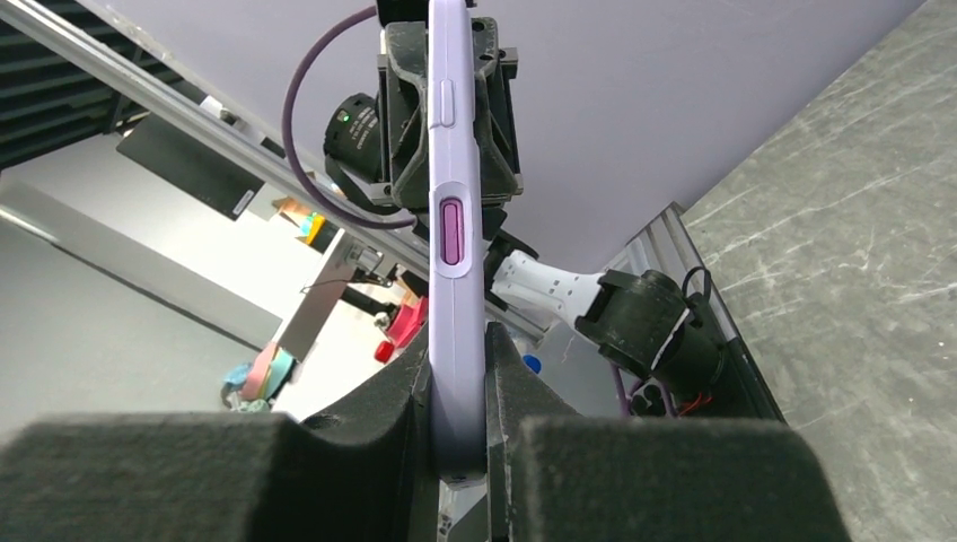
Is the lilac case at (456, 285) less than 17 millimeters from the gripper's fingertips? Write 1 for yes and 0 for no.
0
